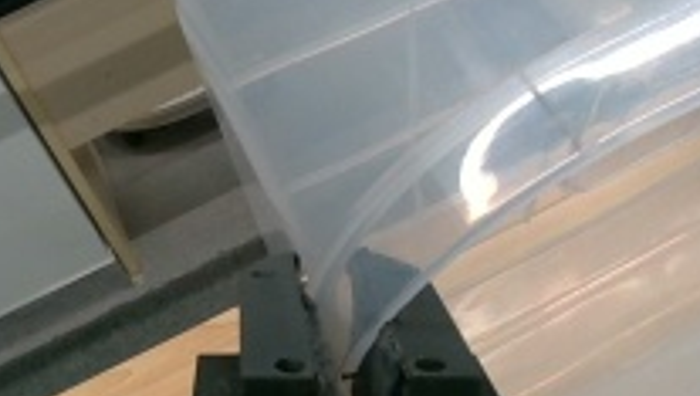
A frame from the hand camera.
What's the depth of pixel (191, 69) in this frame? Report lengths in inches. 54.1 in.
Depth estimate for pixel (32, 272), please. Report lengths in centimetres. 137.1 cm.
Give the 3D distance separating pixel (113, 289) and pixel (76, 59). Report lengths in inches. 18.5 in.
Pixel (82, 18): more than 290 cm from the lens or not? No.
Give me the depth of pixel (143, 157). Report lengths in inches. 73.4 in.
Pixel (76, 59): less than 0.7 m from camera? No.
